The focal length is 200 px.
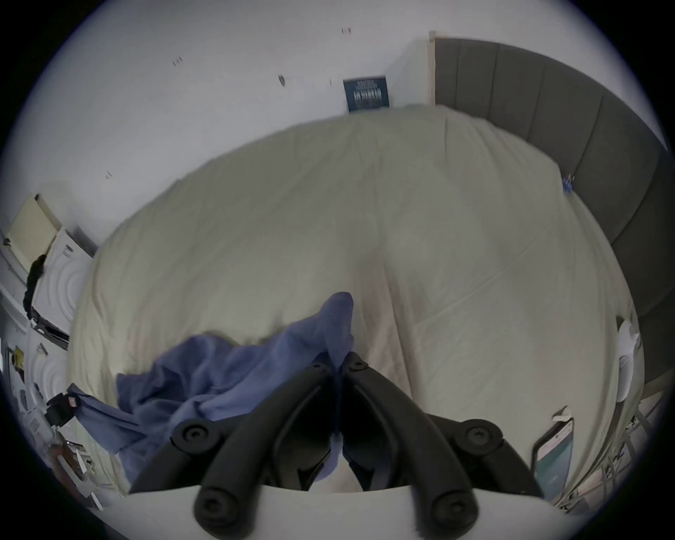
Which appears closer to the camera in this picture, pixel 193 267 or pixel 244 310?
pixel 244 310

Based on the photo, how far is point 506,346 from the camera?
147mm

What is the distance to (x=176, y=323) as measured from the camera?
0.750 feet

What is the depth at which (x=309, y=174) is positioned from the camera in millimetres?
345

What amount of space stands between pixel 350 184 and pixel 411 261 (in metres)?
0.16

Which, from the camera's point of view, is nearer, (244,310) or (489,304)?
(489,304)

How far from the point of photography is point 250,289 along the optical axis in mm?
235

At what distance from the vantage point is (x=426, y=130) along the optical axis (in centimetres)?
37.4

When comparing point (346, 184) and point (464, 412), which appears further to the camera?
point (346, 184)

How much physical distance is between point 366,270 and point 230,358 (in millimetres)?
176

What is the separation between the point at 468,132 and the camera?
0.34 m

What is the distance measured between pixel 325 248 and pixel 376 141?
0.31m

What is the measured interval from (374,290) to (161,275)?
39.3 cm

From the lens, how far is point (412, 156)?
316 millimetres

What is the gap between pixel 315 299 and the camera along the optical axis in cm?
21.3

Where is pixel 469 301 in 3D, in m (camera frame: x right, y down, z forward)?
(0.138, 0.032, 0.179)

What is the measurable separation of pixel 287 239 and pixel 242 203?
6.47 inches

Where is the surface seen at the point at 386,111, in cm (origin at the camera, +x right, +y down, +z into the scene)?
(16.7, -53.8, 52.7)

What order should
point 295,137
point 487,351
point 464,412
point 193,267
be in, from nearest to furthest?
point 464,412 < point 487,351 < point 193,267 < point 295,137

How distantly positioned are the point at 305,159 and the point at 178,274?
0.35 meters

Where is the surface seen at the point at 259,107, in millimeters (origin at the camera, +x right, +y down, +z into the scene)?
(-299, -626, 558)

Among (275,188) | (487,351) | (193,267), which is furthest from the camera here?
(275,188)

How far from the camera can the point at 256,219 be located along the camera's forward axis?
30.3cm
